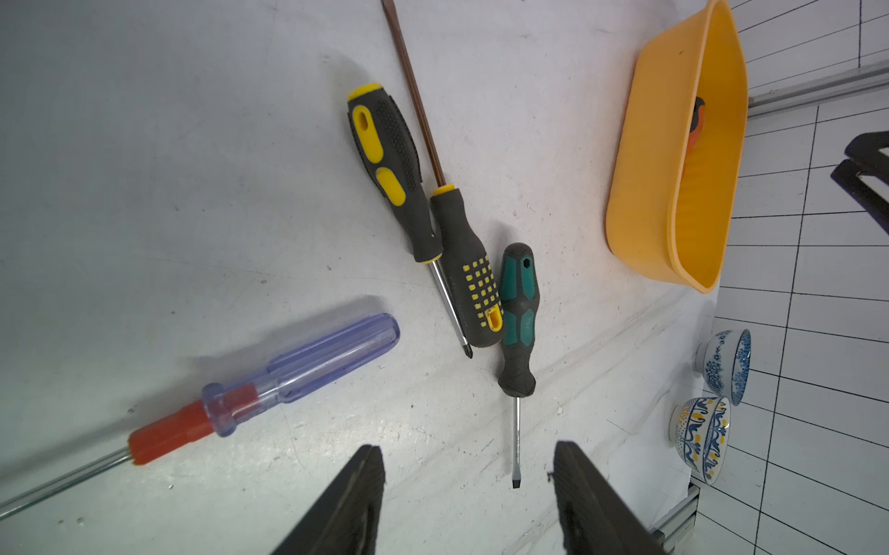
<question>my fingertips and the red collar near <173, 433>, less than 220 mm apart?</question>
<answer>yes</answer>
